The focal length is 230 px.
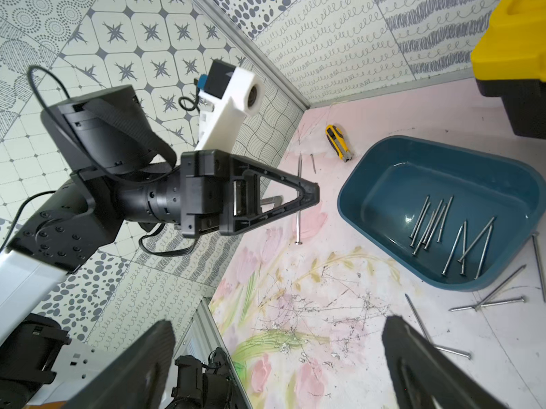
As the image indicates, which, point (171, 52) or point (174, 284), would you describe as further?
point (174, 284)

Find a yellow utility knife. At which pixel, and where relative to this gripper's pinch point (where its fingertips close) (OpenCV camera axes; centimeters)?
(339, 143), offset (16.5, -19.2, 47.0)

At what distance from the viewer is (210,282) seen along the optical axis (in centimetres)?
80.0

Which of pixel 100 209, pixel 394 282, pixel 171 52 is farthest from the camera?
pixel 171 52

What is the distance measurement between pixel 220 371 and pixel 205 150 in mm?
561

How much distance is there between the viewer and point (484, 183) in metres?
0.31

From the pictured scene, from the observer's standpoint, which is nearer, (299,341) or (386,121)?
(299,341)

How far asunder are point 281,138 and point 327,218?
16.22 inches

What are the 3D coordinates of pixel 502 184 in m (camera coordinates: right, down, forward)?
(0.297, -0.024, 0.292)

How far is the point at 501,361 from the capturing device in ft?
0.81

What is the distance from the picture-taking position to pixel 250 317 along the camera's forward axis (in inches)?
22.73

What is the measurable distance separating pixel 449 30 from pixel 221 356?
2.600 feet

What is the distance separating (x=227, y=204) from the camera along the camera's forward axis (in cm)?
19.7

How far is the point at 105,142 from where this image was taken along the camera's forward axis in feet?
0.63

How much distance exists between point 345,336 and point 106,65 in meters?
0.75

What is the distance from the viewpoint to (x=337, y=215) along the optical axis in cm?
50.1

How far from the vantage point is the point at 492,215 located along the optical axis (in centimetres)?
29.8

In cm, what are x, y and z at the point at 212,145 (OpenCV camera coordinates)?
(-5.5, -5.1, 21.1)
